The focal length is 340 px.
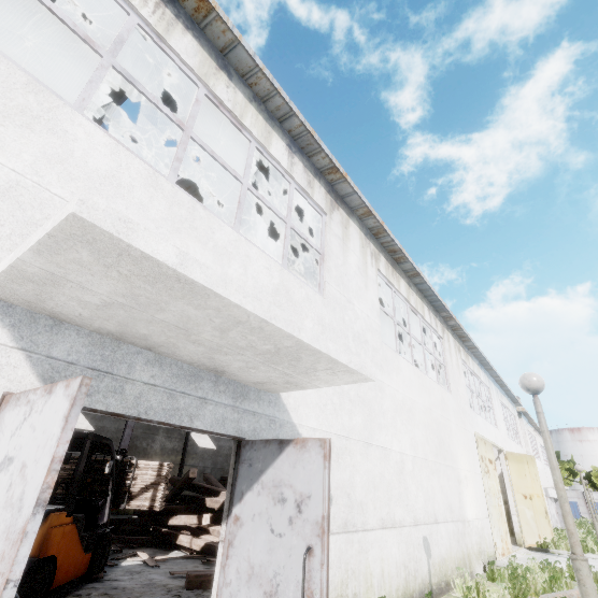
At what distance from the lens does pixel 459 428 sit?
11648mm

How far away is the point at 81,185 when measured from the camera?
322 centimetres

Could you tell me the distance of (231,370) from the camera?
379 cm

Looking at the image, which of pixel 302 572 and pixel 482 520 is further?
pixel 482 520

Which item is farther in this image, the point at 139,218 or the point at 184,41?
the point at 184,41

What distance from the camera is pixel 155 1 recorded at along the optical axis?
4648 millimetres

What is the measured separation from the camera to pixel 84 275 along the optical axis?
2.15 metres

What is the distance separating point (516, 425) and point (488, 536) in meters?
15.1

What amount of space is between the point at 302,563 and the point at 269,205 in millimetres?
4768

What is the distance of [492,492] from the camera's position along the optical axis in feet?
42.4

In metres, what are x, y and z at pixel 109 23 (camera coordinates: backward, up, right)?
(-5.46, 4.41, -3.03)

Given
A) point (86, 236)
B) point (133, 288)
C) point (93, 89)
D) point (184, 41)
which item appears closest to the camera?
point (86, 236)

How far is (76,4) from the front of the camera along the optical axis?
529 cm

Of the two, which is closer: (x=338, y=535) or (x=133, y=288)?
(x=133, y=288)

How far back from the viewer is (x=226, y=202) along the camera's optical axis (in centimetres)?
910

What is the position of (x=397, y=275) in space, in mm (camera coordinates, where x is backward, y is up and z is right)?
(-10272, 697, 2960)

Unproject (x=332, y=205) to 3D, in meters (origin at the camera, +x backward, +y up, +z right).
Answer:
(-7.73, 2.10, 0.77)

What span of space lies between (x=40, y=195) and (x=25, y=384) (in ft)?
5.12

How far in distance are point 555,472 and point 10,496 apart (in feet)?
18.1

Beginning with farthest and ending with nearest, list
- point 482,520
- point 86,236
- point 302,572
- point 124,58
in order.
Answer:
point 482,520
point 124,58
point 302,572
point 86,236

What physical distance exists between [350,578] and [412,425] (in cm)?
400

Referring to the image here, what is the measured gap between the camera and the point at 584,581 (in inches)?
151

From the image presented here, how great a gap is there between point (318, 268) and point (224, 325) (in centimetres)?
422
